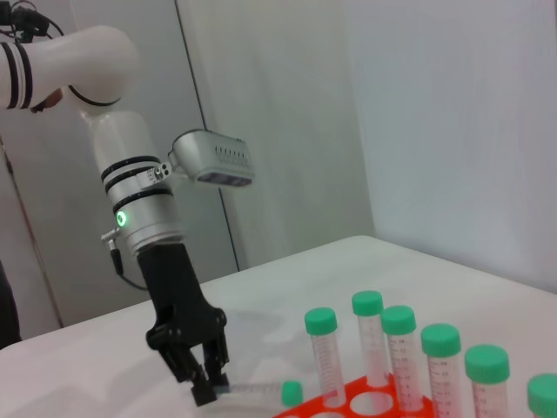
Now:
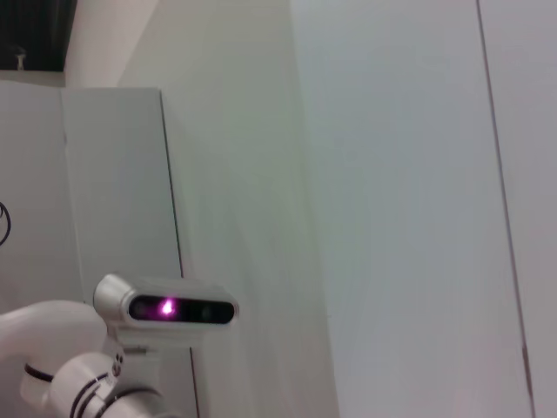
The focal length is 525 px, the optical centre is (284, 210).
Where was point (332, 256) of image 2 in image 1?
[358, 43]
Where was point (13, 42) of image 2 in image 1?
out of view
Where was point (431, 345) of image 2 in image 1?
[459, 111]
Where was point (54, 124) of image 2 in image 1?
out of view
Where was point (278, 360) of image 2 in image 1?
[304, 171]
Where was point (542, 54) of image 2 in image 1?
out of view
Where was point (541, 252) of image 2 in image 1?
out of view
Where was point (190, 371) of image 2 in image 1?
[219, 197]
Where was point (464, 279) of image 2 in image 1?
[497, 33]
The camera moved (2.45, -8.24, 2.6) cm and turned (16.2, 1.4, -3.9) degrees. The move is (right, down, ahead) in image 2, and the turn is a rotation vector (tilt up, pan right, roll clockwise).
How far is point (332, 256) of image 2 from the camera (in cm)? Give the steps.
Match in image 1: (358, 43)
Lens distortion: small
With the camera's turn undone = (358, 43) rotated by (-16.2, -1.4, 3.9) degrees = (348, 202)
Disparity in y = 202 - 256 = -54 px
Pixels from centre = 202 - 210 = -8 px
Depth = (focal length * move down - pixels from centre * move ahead) / disparity = (525 * (-8.24) - (-8) * 2.6) / (-54) = (-4326 - (-20.8)) / (-54) = -4305.2 / (-54) = 79.7 cm
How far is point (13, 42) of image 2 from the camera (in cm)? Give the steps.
Match in image 1: out of view, so can't triangulate
Depth by eye ≈ 393.6 cm
